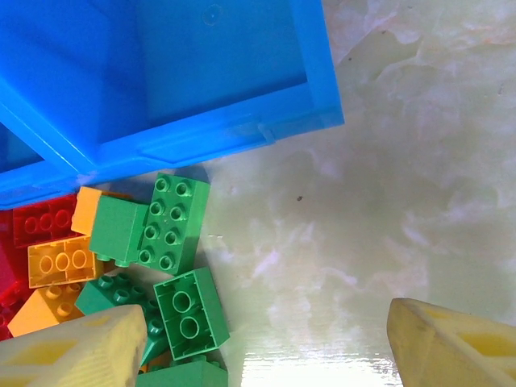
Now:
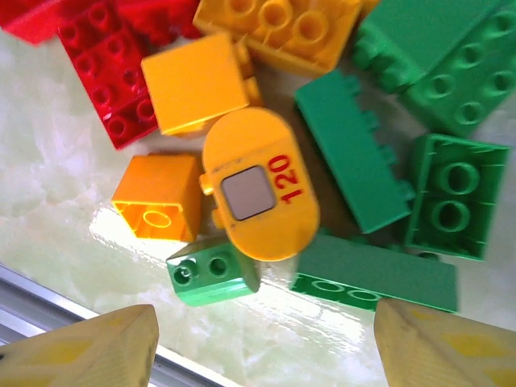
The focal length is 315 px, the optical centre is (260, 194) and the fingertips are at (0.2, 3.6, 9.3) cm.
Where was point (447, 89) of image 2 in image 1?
[150, 255]
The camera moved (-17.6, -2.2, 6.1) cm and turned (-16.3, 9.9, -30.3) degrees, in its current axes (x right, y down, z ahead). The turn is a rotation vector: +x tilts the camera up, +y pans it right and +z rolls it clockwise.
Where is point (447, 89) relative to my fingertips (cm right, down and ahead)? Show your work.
Same point in image 1: (150, 255)
Lens distortion: small
Without the rotation = (150, 255) rotated by (16.3, -9.9, 30.3) degrees = (91, 85)
Parallax in x = 91 - 447 = -356 px
Pixels from centre = 91 - 260 = -169 px
Depth = (focal length * move right - pixels from centre * move ahead) / parallax = (315 * (-17.6) - (-169) * 6.1) / (-356) = (-5544 - (-1030.9)) / (-356) = -4513.1 / (-356) = 12.7 cm
Right of the camera: about 7.7 cm
Down from the camera: about -4.3 cm
Offset = (right, down, depth) - fingertips = (7.7, -4.3, 12.7) - (0.2, 3.6, 9.3) = (7.5, -7.9, 3.4) cm
Between the fingers? no
